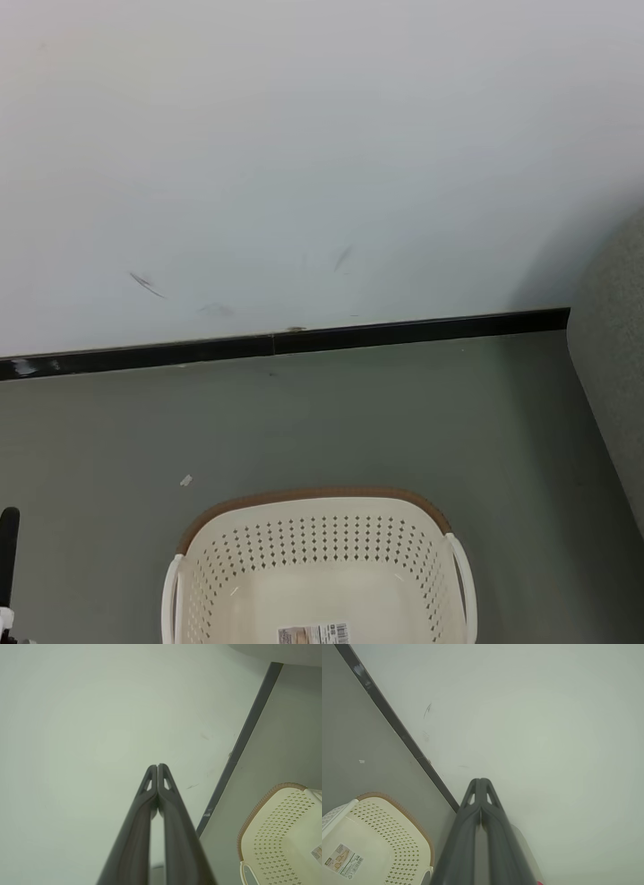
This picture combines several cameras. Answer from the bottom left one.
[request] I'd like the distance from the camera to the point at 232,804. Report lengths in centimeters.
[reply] 73 centimeters
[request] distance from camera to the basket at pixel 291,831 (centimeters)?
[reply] 45 centimeters
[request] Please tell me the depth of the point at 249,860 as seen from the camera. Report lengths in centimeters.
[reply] 46 centimeters
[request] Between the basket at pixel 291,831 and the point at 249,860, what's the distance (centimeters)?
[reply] 14 centimeters
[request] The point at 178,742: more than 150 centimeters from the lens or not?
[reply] No
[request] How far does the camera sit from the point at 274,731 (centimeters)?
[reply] 54 centimeters
